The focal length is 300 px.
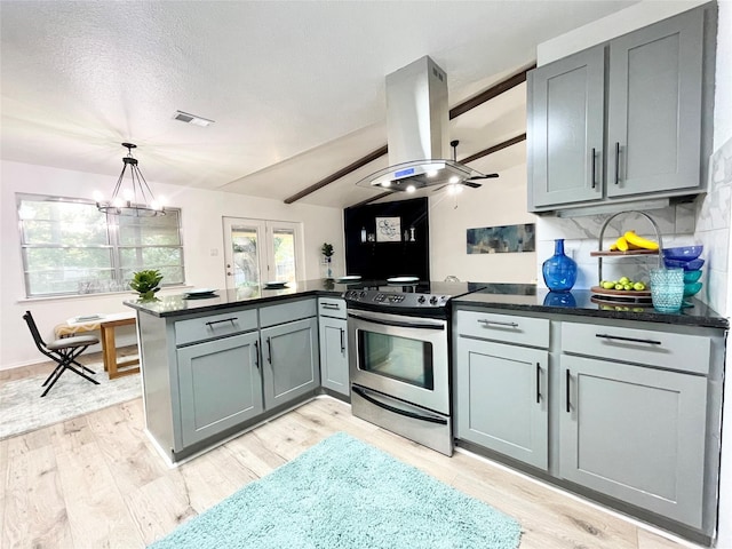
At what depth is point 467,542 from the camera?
1.21m

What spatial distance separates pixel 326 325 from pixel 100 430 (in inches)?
70.7

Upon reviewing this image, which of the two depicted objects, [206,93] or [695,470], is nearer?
[695,470]

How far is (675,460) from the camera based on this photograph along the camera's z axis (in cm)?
117

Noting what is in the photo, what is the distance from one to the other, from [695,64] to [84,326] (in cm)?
516

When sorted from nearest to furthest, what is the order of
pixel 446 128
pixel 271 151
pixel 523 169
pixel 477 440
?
1. pixel 477 440
2. pixel 446 128
3. pixel 271 151
4. pixel 523 169

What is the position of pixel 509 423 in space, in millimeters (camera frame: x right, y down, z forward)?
(759, 789, 1596)

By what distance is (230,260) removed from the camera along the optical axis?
5.46 metres

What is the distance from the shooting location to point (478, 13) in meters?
1.75

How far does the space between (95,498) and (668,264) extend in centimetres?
308

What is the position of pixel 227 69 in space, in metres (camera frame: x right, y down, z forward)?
(-0.98, -1.45, 2.13)

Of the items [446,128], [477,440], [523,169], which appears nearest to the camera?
[477,440]

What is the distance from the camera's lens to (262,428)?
7.03ft

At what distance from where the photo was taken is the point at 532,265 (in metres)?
5.62

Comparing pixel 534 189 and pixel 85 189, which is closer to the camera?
pixel 534 189

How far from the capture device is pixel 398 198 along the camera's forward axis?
7.30m

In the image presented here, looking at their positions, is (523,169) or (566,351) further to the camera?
(523,169)

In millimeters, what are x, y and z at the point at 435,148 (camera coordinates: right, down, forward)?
(489, -893, 2133)

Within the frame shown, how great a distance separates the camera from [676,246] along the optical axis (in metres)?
1.68

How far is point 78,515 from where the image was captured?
144 cm

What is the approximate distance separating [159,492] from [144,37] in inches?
101

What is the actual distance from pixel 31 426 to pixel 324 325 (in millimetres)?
2309

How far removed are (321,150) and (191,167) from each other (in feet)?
5.86
